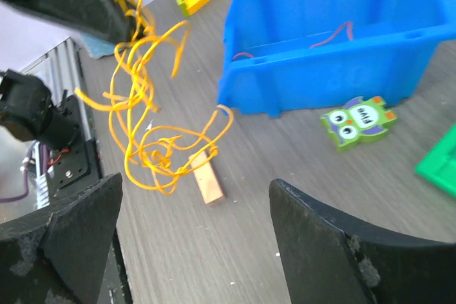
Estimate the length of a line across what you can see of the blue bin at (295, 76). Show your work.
Real span: about 23.0 cm
Opposite edges: (225, 55), (432, 55)
Span in pixels = 432 - 225 = 207 px
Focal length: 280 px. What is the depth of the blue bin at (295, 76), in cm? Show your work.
Distance from the camera = focal length * real span / span in pixels = 280 * 23.0 / 207 = 31.1 cm
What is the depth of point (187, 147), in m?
0.418
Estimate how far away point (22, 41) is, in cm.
65.6
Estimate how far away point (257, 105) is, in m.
0.376
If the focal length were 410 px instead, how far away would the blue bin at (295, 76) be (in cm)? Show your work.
Distance from the camera = focal length * real span / span in pixels = 410 * 23.0 / 207 = 45.6 cm
